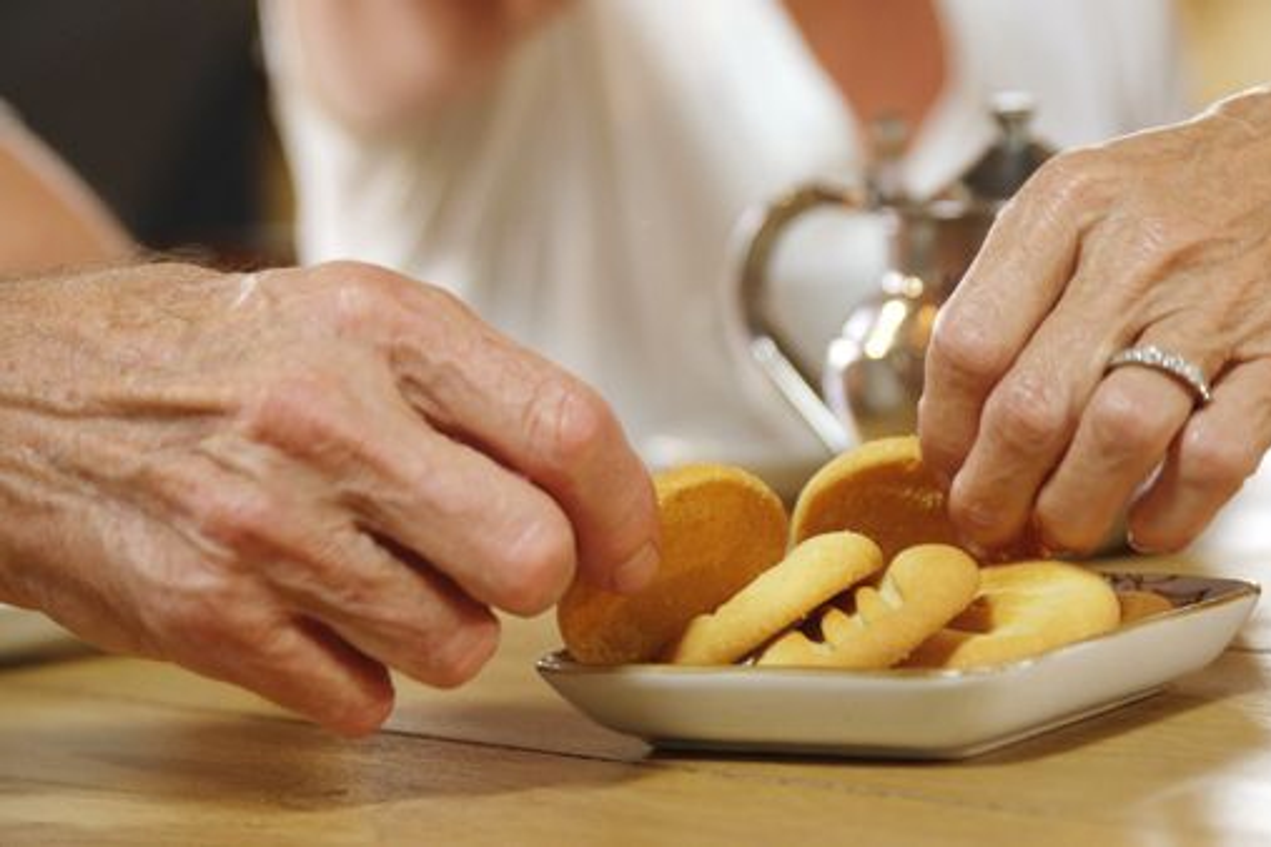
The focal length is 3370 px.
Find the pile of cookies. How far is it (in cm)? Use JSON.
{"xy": [833, 580], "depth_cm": 68.0}
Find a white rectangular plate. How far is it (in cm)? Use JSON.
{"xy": [913, 690], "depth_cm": 65.9}
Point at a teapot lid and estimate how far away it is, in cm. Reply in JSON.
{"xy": [1006, 151], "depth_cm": 95.3}
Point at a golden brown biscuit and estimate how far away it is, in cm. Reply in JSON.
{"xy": [881, 499], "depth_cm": 76.6}
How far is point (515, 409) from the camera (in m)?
0.683
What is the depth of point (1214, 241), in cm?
76.7
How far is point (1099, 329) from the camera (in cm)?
74.1
